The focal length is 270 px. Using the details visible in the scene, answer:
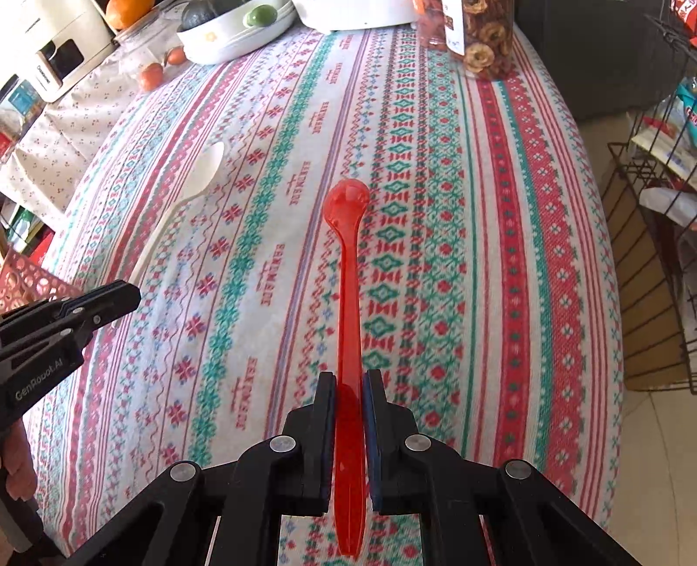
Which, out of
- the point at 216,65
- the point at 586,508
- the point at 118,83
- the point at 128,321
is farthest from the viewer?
the point at 118,83

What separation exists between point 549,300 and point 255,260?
6.78 inches

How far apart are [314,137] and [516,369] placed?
21.2 cm

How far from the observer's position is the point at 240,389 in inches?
6.57

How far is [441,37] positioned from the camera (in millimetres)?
226

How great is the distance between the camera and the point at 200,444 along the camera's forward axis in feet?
0.520

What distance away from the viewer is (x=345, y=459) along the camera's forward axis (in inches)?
4.22

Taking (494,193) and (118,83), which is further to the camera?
(118,83)

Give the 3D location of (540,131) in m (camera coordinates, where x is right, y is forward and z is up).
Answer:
(0.140, 0.184, 0.119)

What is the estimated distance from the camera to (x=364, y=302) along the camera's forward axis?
0.554 ft

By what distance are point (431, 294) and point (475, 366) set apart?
4.3cm

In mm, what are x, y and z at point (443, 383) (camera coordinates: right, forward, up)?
(44, 142, -43)

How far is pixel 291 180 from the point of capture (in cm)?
21.7

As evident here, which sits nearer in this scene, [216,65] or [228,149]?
[228,149]

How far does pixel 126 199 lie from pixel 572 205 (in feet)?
1.294

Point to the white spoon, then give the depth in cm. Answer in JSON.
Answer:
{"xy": [192, 192], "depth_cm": 24.2}

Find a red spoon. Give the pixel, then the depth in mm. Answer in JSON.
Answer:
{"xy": [346, 244], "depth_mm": 157}

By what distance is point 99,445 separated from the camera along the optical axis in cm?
17.3

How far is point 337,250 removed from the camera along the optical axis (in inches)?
7.32
